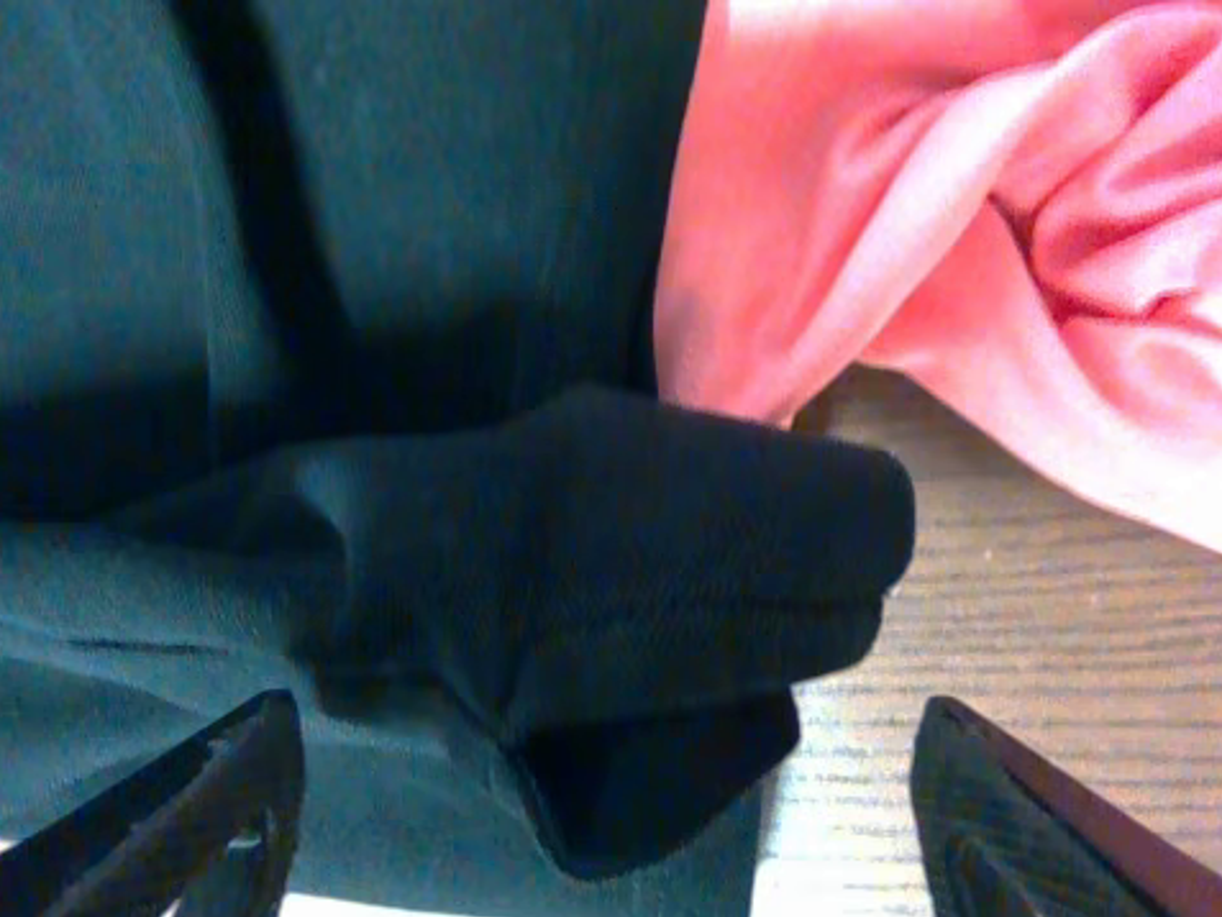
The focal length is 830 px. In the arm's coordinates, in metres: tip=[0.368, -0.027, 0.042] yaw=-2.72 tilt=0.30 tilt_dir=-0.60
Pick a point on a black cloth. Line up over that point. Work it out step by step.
Black cloth: pixel (234, 452)
Going straight down, the gripper lands at: (622, 716)
Offset right in the image ~ -0.074 m
Offset up in the image ~ 0.026 m
Image right, in the arm's axes = (cos(yaw), sin(yaw)) = (cos(-2.72), sin(-2.72)) = (-0.912, -0.409)
Image up, in the arm's axes = (-sin(yaw), cos(yaw)) = (0.409, -0.912)
Move = offset right * image right + offset up * image up = -0.074 * (-0.912, -0.409) + 0.026 * (0.409, -0.912) = (0.078, 0.007) m
Target = tip + move = (0.368, -0.027) + (0.078, 0.007) = (0.446, -0.020) m
Distance to move = sqrt(0.078**2 + 0.007**2) = 0.078 m
Lined up to begin with (within 0.02 m)? 0.078 >= 0.02, so no
